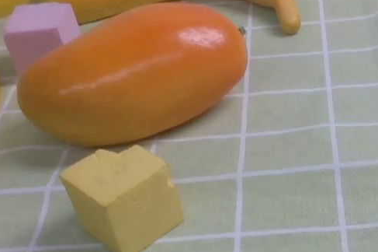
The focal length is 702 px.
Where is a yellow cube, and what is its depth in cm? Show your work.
Position in the image: (123, 200)
Opposite edges: (97, 149), (152, 242)
Span in the image = √((152 - 97)² + (242 - 149)²) = 108 px
True span ≈ 5.0 cm
Distance = focal length × true span / span in the image = 702 × 5.0 / 108 = 32.5 cm
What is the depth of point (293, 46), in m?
0.444
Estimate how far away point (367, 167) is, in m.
0.352
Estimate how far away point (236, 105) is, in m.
0.403
